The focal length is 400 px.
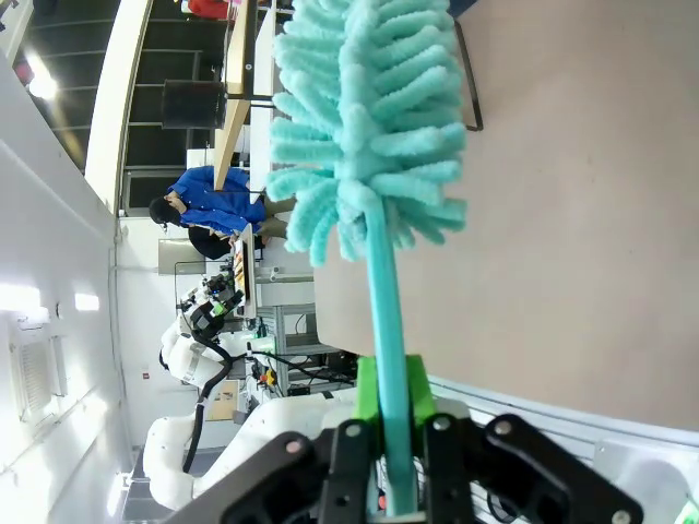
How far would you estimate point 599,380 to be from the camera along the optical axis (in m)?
0.353

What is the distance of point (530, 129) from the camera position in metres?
0.435

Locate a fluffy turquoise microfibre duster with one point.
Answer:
(366,121)

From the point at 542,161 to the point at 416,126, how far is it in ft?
1.200

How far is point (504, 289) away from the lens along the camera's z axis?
1.641ft

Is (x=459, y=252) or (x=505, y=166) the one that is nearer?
(x=505, y=166)

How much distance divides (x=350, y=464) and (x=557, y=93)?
464 mm

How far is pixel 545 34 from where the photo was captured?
1.247 feet

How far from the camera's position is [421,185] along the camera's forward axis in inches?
5.08

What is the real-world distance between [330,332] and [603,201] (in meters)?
0.951

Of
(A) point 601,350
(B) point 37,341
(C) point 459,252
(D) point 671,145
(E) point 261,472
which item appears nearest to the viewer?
(E) point 261,472

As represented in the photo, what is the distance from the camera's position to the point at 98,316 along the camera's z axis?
404.6cm

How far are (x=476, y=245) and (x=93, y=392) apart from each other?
430.3 centimetres

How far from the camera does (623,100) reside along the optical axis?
0.302 m

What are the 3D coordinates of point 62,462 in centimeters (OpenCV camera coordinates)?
(-227.6, 156.1, 241.4)

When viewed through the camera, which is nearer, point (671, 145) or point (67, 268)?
point (671, 145)

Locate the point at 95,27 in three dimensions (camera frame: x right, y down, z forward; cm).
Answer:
(-345.6, -344.0, 406.5)

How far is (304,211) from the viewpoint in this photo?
0.485 feet
